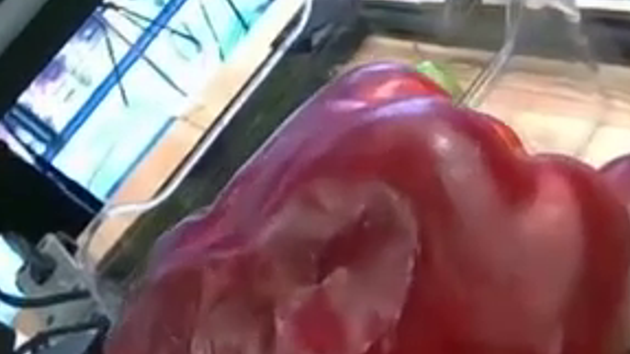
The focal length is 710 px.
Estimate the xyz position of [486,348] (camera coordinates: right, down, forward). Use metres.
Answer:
(0.019, 0.020, 0.081)

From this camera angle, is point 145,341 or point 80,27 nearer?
point 145,341

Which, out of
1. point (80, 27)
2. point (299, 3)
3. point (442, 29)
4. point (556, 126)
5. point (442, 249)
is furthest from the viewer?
point (80, 27)

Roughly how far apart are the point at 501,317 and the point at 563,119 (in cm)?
31.7

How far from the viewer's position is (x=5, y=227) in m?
0.771

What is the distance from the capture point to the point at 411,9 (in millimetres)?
503

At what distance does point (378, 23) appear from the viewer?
0.538 metres

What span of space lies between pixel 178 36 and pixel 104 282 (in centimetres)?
270.4

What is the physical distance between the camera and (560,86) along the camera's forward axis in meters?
0.394

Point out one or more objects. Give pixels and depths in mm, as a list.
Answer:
- dark red pepper (387, 350): 80 mm

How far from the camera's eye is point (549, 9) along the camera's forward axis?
0.388m

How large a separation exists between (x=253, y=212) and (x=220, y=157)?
1.463 feet

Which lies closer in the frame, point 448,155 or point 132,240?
point 448,155

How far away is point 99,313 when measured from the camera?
0.506 m

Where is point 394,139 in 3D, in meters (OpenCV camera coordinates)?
(0.010, -0.004, 0.088)

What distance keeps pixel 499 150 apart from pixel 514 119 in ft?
1.058

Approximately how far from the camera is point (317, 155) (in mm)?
92

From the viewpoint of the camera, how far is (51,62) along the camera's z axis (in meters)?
0.782
